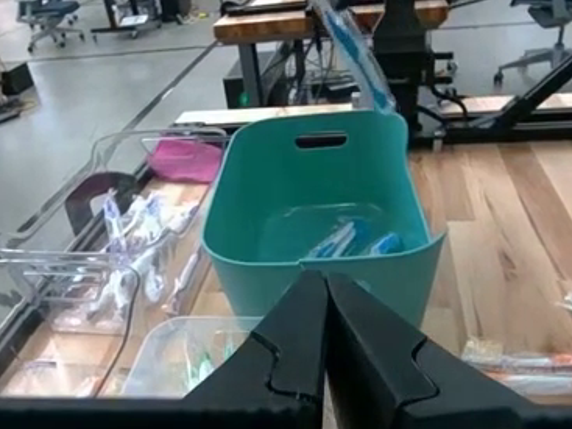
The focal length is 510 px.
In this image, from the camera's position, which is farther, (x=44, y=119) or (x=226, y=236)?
(x=44, y=119)

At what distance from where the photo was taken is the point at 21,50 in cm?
500.6

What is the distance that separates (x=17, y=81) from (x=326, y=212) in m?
4.38

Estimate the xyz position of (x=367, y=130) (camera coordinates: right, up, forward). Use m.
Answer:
(0.093, 0.097, 0.582)

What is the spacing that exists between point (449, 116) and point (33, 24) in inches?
223.51

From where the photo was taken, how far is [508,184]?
0.64 meters

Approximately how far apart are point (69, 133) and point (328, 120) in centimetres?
329.3

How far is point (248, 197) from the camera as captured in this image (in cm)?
59.1

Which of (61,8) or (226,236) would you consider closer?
(226,236)

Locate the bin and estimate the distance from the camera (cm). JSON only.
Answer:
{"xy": [312, 228], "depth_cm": 59.1}

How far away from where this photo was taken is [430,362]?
0.220 feet

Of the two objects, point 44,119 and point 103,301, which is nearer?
point 103,301

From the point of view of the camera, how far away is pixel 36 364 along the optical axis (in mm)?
458

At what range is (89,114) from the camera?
3721mm

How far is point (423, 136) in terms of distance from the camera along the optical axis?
749 mm

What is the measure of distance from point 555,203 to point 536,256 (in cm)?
11.5

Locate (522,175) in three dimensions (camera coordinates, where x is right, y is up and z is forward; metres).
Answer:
(0.308, 0.051, 0.659)

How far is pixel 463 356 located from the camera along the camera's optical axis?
1.359ft
